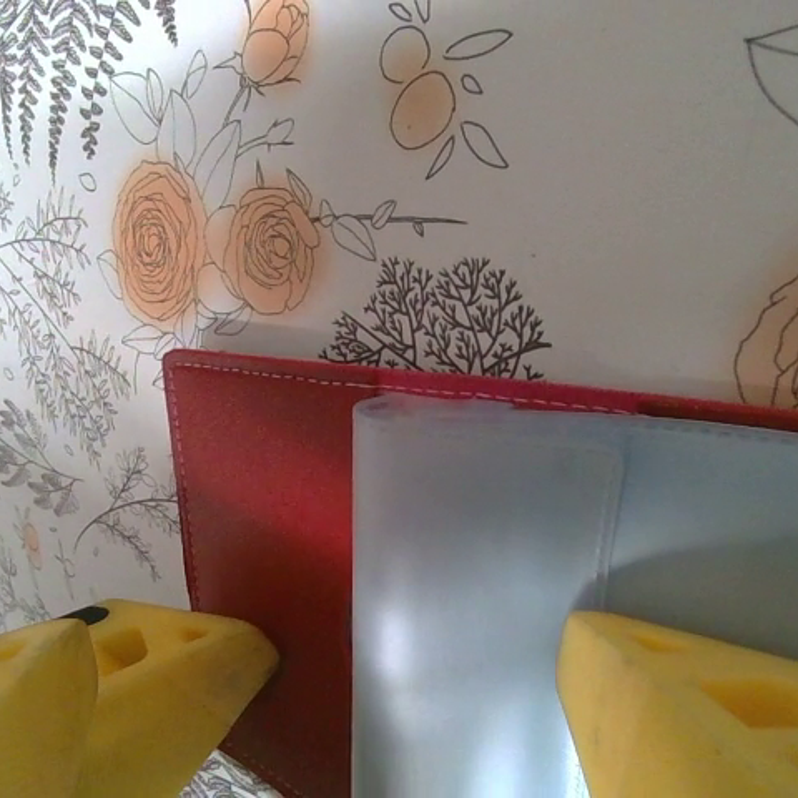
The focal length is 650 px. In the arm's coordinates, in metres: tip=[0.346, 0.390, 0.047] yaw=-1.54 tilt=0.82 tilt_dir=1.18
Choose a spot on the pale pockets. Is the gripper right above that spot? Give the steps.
Pale pockets: at (482, 532)
Spot straight below the gripper: (415, 599)
Error right in the image ~ 0.011 m
Error up in the image ~ 0.014 m
Image right, in the arm's axes = (cos(yaw), sin(yaw)) = (cos(-1.54), sin(-1.54)) = (0.031, -1.000)
Image up, in the arm's axes = (-sin(yaw), cos(yaw)) = (1.000, 0.031)
Move = error right * image right + error up * image up = 0.011 * (0.031, -1.000) + 0.014 * (1.000, 0.031) = (0.014, -0.011) m
Target = tip + move = (0.346, 0.390) + (0.014, -0.011) = (0.360, 0.379) m
Length of the move = sqrt(0.014**2 + (-0.011)**2) = 0.018 m
Lined up (within 0.02 m)? 0.018 < 0.02, so yes
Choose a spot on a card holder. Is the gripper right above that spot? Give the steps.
Card holder: at (258, 499)
Spot straight below the gripper: (415, 599)
Error right in the image ~ -0.044 m
Error up in the image ~ 0.008 m
Image right, in the arm's axes = (cos(yaw), sin(yaw)) = (cos(-1.54), sin(-1.54)) = (0.031, -1.000)
Image up, in the arm's axes = (-sin(yaw), cos(yaw)) = (1.000, 0.031)
Move = error right * image right + error up * image up = -0.044 * (0.031, -1.000) + 0.008 * (1.000, 0.031) = (0.007, 0.044) m
Target = tip + move = (0.346, 0.390) + (0.007, 0.044) = (0.353, 0.434) m
Length of the move = sqrt(0.007**2 + 0.044**2) = 0.045 m
Lined up (within 0.02 m)? 0.045 >= 0.02, so no
